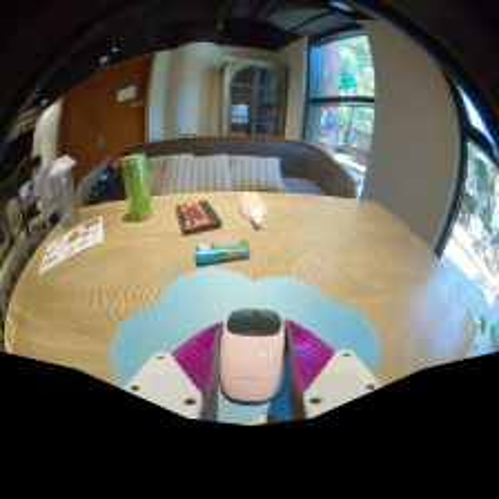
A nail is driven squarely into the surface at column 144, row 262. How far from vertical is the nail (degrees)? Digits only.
0
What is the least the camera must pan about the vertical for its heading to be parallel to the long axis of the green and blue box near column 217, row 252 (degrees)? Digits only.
71
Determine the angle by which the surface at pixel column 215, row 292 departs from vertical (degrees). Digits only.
89
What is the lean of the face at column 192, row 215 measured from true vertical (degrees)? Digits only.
89
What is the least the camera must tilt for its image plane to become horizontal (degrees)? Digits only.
54
